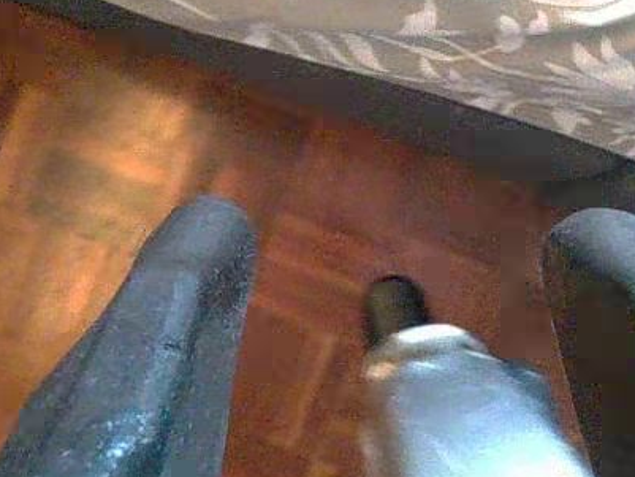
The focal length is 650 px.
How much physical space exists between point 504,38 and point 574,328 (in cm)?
24.9

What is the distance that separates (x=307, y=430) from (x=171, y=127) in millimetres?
357

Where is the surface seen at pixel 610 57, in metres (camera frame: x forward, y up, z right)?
(0.293, 0.086, 0.139)

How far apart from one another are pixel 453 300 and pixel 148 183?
0.349 metres

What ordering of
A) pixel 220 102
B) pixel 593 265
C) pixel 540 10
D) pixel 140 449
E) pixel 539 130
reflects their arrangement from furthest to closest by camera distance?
pixel 220 102, pixel 539 130, pixel 540 10, pixel 593 265, pixel 140 449

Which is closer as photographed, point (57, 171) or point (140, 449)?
point (140, 449)

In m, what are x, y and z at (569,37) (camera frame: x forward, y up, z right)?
(0.292, 0.095, 0.118)

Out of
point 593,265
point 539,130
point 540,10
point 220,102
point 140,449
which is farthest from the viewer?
point 220,102

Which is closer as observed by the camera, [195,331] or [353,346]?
[195,331]

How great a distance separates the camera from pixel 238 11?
1.256ft

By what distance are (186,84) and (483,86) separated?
1.324ft

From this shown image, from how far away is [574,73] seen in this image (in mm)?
313

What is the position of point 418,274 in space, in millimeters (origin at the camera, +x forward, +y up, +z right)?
(686, -39, 107)

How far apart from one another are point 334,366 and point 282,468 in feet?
0.411

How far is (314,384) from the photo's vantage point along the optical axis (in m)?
0.703

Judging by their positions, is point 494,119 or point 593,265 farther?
point 494,119

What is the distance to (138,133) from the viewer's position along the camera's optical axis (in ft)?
2.261

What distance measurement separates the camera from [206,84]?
677 mm

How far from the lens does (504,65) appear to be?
13.00 inches

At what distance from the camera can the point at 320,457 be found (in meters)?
0.707

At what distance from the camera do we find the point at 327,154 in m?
0.679

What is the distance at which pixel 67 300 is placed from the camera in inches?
27.58
